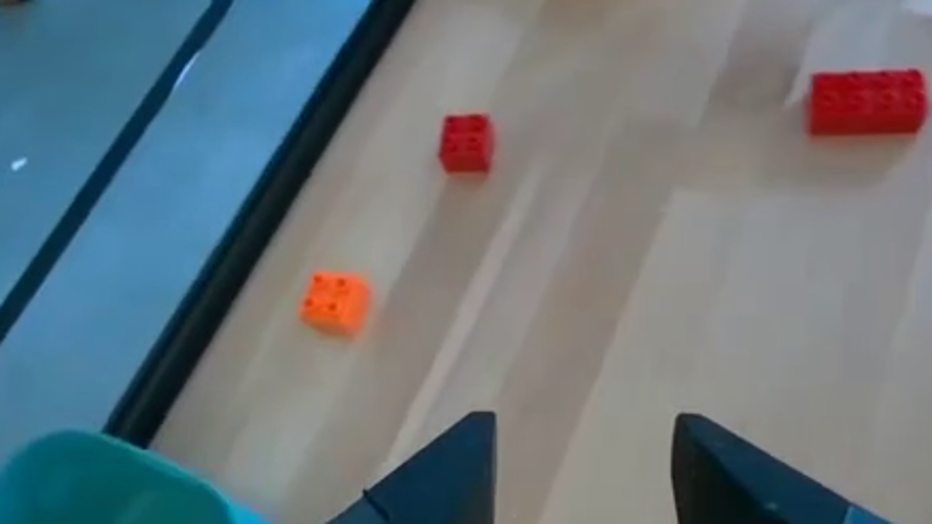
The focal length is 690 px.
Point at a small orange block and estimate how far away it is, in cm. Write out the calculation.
Position in the image: (334, 308)
Edge pixels: (328, 332), (343, 272)
Apparent size = √((343 − 328)² + (332 − 272)²) = 62 px
True size ≈ 3.8 cm
Distance from the camera = focal length × true size ÷ apparent size = 690 × 3.8 ÷ 62 = 42.3 cm
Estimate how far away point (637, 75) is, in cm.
46.8
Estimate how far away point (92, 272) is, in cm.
165.3
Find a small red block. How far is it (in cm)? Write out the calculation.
Position in the image: (466, 130)
Edge pixels: (467, 115), (467, 172)
Apparent size = 172 − 115 = 57 px
True size ≈ 3.8 cm
Distance from the camera = focal length × true size ÷ apparent size = 690 × 3.8 ÷ 57 = 46.0 cm
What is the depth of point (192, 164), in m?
1.739
